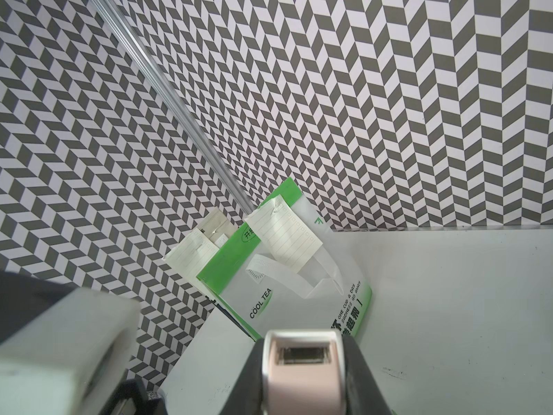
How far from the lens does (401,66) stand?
340 millimetres

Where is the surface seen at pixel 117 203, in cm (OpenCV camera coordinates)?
(-37.1, -0.8, 56.8)

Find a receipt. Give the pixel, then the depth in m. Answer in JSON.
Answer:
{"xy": [283, 236], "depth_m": 0.339}

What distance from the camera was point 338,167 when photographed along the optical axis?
0.510 metres

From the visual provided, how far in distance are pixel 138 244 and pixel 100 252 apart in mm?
76

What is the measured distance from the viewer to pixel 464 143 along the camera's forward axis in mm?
355

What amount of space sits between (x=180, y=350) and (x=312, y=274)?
20.62 inches

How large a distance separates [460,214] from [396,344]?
26.1cm

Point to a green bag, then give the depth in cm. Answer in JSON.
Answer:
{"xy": [286, 287], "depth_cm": 32.1}

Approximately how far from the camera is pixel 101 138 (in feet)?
1.797

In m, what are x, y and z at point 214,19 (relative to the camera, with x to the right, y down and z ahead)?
(-0.113, -0.326, 0.452)

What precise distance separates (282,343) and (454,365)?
35.5 centimetres

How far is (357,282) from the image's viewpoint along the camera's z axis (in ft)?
1.320

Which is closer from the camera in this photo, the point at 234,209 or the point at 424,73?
the point at 424,73

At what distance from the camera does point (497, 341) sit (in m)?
0.289

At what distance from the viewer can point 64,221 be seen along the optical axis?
505mm

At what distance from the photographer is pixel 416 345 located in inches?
13.12

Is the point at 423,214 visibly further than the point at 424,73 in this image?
Yes

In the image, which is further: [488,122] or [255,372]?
[488,122]

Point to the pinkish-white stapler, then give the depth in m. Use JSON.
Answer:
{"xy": [301, 384], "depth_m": 0.067}
